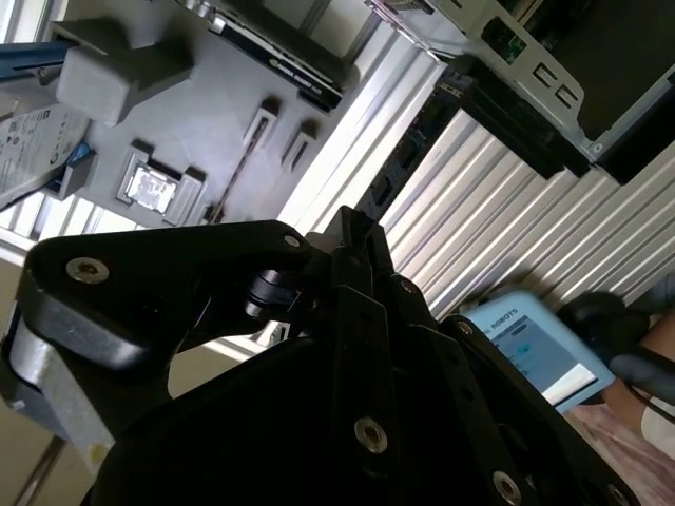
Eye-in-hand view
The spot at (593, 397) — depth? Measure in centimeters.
Roughly 80.5 cm.
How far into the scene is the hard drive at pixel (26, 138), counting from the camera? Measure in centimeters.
Roughly 25.7 cm.
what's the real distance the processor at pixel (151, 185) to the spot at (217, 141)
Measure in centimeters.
Roughly 6.7 cm.
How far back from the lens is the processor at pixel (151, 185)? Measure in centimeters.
Roughly 35.1 cm.
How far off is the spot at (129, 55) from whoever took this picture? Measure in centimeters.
Roughly 24.8 cm.
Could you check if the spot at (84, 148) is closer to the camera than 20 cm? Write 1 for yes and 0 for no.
0
